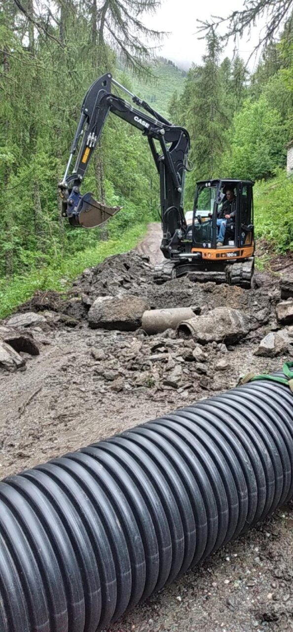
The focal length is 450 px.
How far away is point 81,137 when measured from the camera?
970cm

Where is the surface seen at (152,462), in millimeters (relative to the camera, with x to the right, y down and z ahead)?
(31, 728, 2211)

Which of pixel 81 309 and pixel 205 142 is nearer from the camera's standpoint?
pixel 81 309

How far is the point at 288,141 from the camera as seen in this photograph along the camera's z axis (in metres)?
29.4

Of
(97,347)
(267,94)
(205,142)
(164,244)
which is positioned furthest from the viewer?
(267,94)

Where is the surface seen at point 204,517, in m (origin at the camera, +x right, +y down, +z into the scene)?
(0.29, 1.00, 2.22)

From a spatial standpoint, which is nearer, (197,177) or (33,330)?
(33,330)

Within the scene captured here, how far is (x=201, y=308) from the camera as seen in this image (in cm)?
686

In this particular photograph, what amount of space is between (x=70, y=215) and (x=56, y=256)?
5.75 m

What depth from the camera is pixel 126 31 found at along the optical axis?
38.1 feet

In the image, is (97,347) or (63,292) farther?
(63,292)

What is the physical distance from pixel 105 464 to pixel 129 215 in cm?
2617

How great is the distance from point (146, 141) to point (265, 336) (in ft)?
86.2

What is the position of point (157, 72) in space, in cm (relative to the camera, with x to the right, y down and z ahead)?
(31, -703, 1288)

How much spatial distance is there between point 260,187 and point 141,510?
2948cm

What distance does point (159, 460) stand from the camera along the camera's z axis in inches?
87.7

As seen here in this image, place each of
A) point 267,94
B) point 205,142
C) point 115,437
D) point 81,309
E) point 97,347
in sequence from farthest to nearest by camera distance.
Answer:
1. point 267,94
2. point 205,142
3. point 81,309
4. point 97,347
5. point 115,437

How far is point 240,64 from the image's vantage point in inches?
194

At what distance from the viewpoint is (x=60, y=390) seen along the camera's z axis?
4.71 m

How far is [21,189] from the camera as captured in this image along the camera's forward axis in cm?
1159

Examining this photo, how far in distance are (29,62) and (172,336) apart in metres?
4.67

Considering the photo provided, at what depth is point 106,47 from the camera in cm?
1250

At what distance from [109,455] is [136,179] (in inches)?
1103
